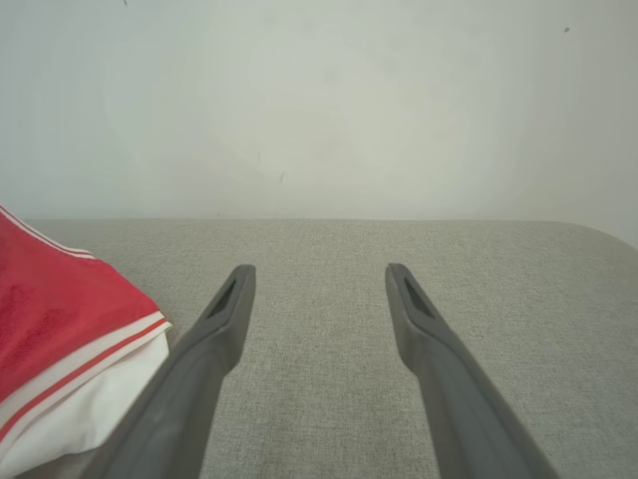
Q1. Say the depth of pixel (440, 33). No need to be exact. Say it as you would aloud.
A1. Thirty-nine centimetres

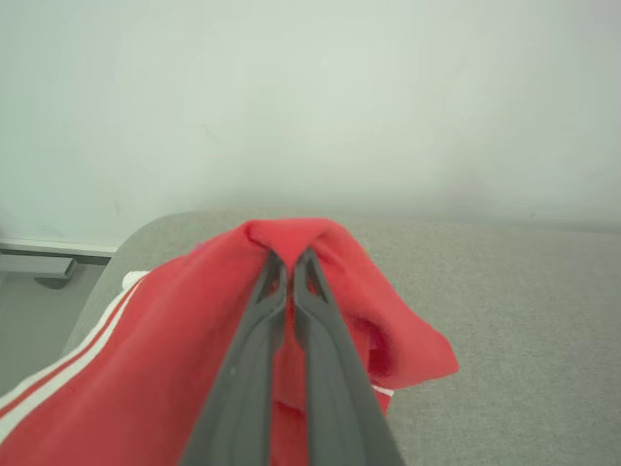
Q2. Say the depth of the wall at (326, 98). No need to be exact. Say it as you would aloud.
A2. Thirty-eight centimetres

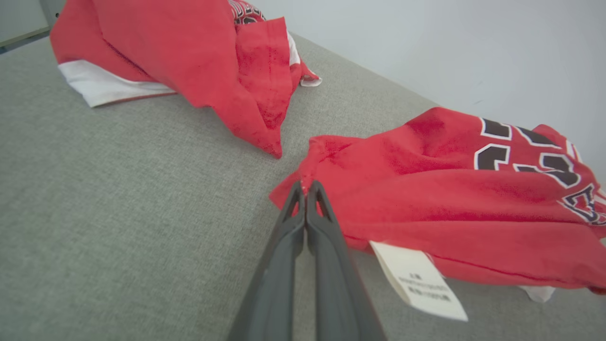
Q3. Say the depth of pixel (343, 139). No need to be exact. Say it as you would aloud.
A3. Eighteen centimetres

